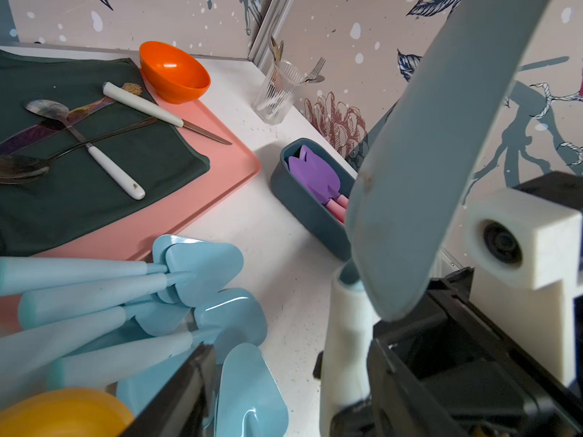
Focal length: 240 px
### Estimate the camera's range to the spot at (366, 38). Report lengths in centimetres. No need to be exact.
64

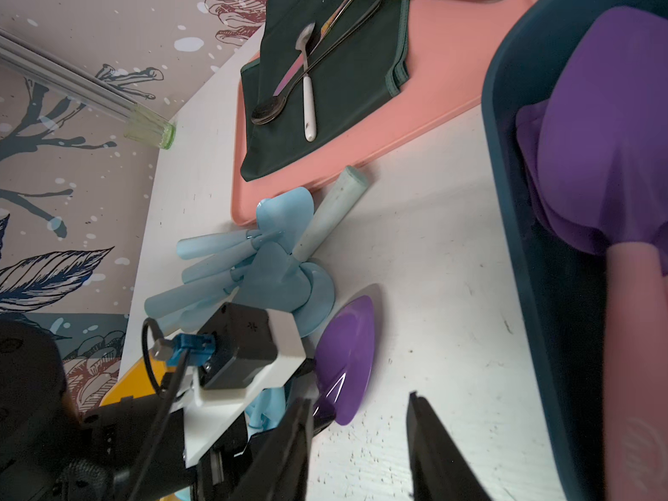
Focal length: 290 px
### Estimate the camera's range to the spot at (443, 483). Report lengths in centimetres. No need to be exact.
6

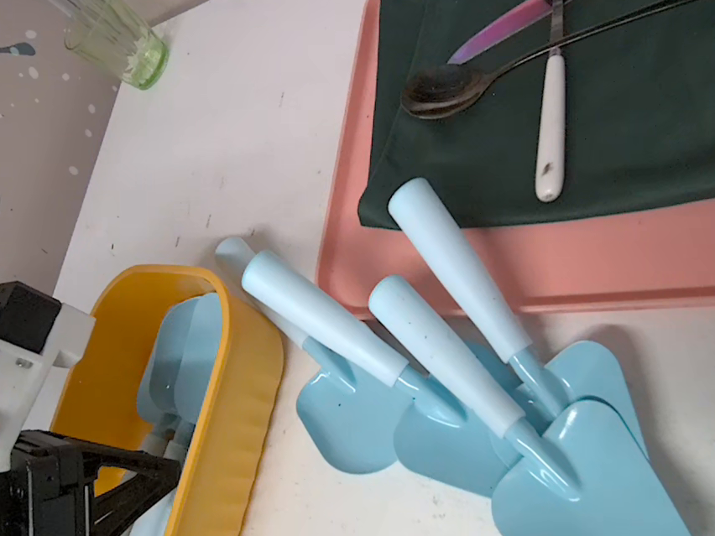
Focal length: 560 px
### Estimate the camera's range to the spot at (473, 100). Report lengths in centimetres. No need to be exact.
36

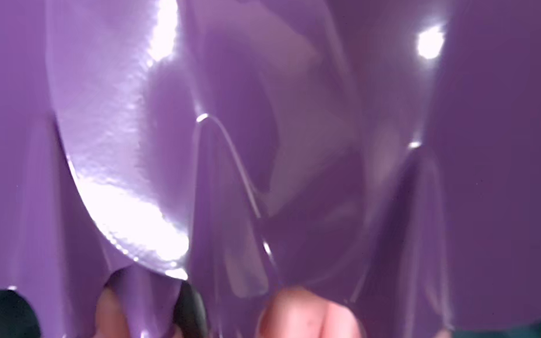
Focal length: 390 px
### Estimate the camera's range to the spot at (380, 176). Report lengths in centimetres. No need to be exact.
8

